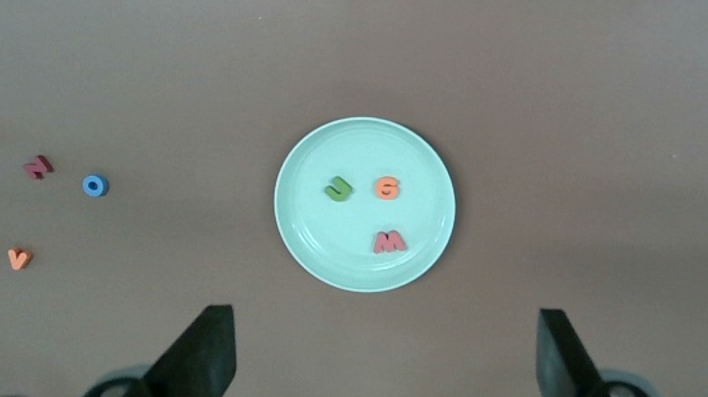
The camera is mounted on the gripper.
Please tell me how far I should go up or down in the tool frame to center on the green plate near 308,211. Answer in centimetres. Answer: down by 7.8
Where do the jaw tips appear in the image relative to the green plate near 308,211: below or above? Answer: below
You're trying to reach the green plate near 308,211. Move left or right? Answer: left
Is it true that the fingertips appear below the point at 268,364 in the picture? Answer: no
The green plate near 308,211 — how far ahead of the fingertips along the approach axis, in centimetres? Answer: 41.6
